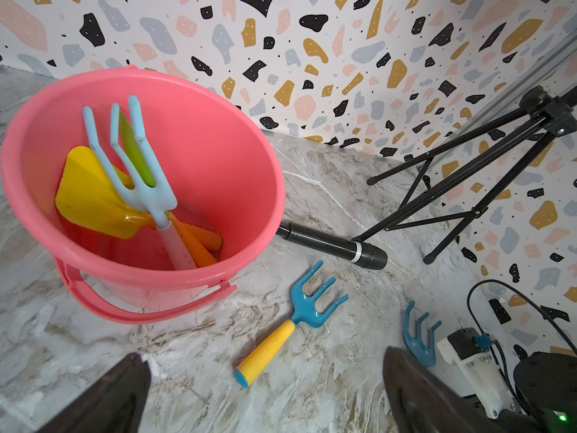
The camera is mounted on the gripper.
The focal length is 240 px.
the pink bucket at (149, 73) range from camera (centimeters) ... 23.2
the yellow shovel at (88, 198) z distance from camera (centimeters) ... 21.0
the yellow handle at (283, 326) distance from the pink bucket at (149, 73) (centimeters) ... 32.6
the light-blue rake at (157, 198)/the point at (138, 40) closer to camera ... light-blue rake at (157, 198)
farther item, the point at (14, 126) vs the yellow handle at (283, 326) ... yellow handle at (283, 326)
